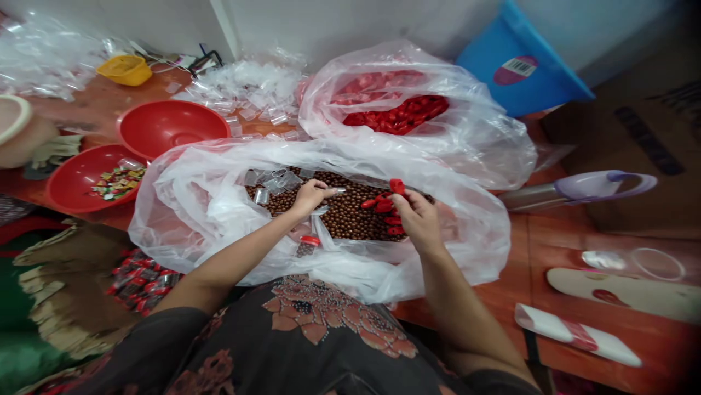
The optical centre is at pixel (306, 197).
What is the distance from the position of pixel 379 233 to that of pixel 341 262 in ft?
0.402

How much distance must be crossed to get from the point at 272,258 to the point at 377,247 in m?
0.217

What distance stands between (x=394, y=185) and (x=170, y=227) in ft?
1.520

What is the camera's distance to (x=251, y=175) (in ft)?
1.541

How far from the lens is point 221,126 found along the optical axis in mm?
495

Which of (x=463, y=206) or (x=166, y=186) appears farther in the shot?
(x=166, y=186)

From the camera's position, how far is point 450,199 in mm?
305

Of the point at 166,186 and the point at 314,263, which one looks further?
the point at 166,186

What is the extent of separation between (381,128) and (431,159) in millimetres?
202

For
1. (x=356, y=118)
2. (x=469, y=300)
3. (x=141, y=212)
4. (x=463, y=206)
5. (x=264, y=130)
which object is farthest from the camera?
(x=264, y=130)

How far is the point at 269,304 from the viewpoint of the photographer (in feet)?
0.641

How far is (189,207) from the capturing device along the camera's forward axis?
377mm

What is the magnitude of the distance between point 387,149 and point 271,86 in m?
0.500

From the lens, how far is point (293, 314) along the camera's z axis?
181mm

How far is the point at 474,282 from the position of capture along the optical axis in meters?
0.307

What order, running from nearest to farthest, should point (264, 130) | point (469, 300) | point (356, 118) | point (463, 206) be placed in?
point (469, 300) < point (463, 206) < point (356, 118) < point (264, 130)

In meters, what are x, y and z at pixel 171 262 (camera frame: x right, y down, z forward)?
(-0.252, 0.160, 0.320)

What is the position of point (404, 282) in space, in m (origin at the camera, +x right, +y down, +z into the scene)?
(0.182, 0.208, 0.319)

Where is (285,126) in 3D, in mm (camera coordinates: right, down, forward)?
(-69, -308, 562)

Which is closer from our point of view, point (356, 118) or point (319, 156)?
point (319, 156)

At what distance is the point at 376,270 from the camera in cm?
32.6

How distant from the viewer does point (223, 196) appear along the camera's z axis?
1.155ft

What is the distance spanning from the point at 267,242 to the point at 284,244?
0.240ft
